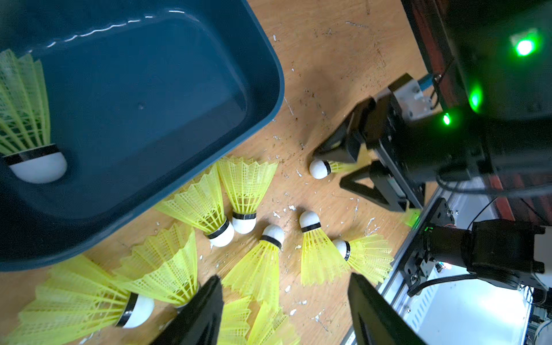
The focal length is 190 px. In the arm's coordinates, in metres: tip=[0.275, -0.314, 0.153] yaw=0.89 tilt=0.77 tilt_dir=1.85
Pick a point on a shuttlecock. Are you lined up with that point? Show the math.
Shuttlecock: pixel (246, 176)
Spot straight below the gripper: (225, 241)
Offset right in the picture ≈ 0.013 m
Offset up in the picture ≈ 0.059 m
Picture right, in the arm's axes = (cos(yaw), sin(yaw)) = (cos(0.89), sin(0.89)) = (0.629, 0.777)
Picture up, in the arm's axes = (-sin(yaw), cos(yaw)) = (-0.777, 0.629)
Move = offset right × picture right + offset up × picture up = 0.013 × (0.629, 0.777) + 0.059 × (-0.777, 0.629) = (-0.038, 0.047) m
Target = tip + move = (0.275, -0.314) + (-0.038, 0.047) = (0.237, -0.267) m
Length of the move = √((-0.038)² + 0.047²) = 0.060 m
Lined up (within 0.02 m)? 0.060 ≥ 0.02, so no
